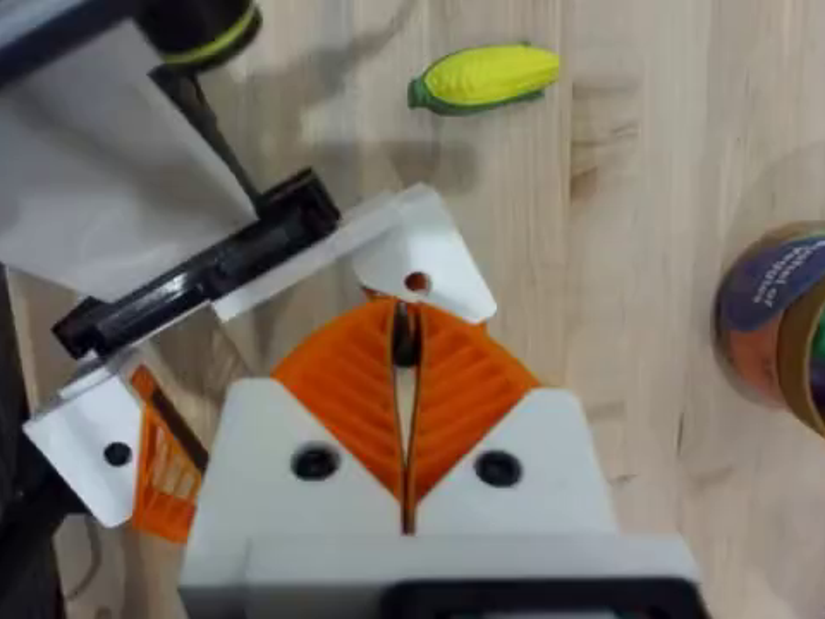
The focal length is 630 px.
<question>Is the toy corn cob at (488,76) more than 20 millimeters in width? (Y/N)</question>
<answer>Y</answer>
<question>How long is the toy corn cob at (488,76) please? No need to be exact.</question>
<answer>approximately 92 millimeters</answer>
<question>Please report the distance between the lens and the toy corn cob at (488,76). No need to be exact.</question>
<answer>approximately 364 millimeters</answer>
